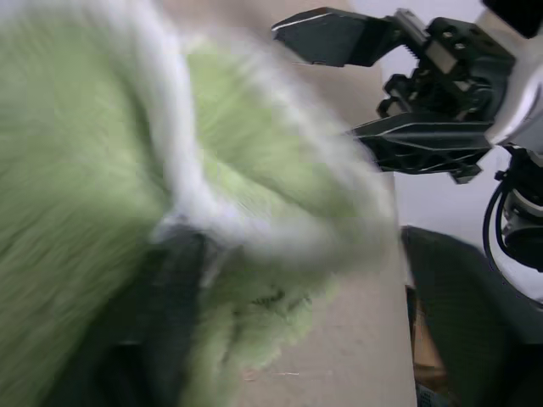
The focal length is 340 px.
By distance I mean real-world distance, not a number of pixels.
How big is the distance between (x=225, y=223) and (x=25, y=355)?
5.3 cm

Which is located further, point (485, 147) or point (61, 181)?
point (485, 147)

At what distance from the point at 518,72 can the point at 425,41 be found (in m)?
0.043

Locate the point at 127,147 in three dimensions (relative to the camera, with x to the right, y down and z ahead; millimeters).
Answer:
(-38, -15, 88)

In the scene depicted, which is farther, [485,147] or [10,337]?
[485,147]

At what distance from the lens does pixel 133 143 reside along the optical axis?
3.49 inches

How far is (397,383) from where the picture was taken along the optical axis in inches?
8.52

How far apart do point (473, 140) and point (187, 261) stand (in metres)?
0.122

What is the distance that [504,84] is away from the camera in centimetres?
14.6

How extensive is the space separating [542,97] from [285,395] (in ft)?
0.577

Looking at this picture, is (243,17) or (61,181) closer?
(61,181)

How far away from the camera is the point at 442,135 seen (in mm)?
129

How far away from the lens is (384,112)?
0.604 ft

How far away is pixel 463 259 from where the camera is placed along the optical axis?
0.246 ft

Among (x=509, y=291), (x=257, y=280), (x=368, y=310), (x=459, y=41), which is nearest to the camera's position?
(x=509, y=291)

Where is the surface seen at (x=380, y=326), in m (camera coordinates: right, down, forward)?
(0.075, 0.083, 0.228)

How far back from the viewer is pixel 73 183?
81mm

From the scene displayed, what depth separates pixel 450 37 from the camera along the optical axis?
153 mm

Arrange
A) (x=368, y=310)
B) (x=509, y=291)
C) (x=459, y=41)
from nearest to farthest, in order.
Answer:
(x=509, y=291), (x=459, y=41), (x=368, y=310)

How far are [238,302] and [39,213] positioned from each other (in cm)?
5.9

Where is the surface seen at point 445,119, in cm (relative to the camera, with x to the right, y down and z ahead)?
(7.0, -3.4, 13.3)

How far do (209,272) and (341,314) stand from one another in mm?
134

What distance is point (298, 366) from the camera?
0.166 meters
